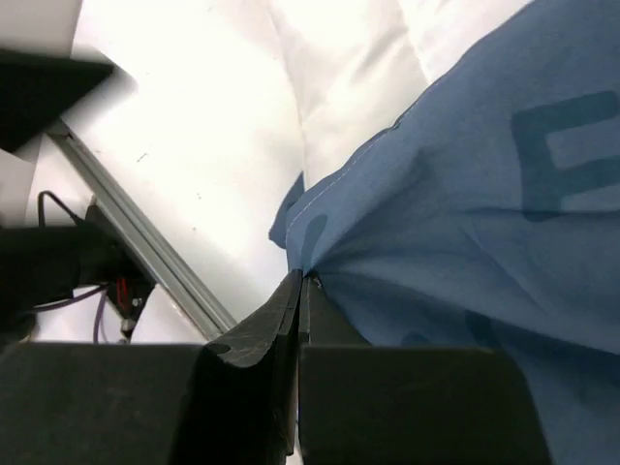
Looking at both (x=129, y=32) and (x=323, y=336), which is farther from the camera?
(x=129, y=32)

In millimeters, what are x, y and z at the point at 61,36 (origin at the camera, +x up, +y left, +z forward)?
(306, 407, 595)

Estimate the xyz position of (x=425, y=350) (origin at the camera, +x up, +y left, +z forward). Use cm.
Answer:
(-1.1, -1.0, 3.4)

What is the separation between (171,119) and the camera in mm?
476

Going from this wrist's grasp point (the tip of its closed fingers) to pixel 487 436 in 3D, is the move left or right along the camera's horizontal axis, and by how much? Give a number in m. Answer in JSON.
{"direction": "right", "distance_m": 0.019}

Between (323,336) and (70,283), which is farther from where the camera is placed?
(70,283)

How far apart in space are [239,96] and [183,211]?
159 mm

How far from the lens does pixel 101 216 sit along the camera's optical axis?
1.846 ft

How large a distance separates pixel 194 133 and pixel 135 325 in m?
0.280

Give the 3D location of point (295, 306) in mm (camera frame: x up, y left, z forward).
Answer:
(-21, 6, 104)

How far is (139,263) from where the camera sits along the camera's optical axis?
0.513 meters

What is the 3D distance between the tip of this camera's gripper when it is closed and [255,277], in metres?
0.270

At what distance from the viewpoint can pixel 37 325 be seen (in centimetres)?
71.6

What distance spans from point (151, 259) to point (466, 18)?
445 millimetres

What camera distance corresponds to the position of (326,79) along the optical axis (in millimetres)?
340

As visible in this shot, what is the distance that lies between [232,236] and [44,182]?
47.4 cm

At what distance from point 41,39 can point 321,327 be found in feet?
2.386

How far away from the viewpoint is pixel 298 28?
0.353 metres

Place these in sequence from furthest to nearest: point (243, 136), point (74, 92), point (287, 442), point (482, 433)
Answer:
point (243, 136)
point (74, 92)
point (287, 442)
point (482, 433)

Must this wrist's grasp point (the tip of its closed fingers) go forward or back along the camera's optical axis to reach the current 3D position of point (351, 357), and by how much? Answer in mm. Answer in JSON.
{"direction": "back", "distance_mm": 116}

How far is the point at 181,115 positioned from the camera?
0.465 m

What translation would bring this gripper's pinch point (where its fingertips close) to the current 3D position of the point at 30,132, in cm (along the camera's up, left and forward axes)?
(6.6, 13.3, 3.2)

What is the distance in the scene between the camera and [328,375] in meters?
0.032

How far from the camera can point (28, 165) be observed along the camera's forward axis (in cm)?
67.3

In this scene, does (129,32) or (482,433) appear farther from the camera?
(129,32)

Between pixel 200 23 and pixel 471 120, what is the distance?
36.0cm

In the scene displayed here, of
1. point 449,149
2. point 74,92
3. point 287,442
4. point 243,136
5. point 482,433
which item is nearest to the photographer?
point 482,433
